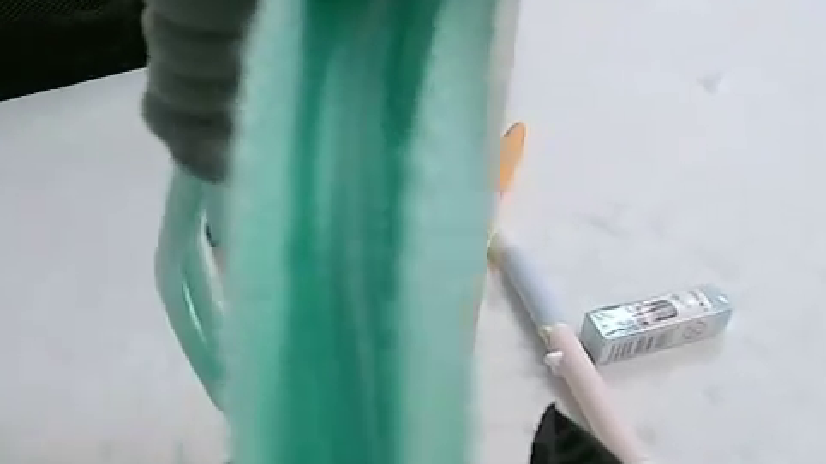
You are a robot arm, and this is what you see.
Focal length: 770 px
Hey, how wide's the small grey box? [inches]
0.8 inches
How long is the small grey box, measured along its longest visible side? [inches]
2.4 inches
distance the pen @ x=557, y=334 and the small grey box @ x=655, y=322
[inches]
1.5 inches
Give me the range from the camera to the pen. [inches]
12.1 inches
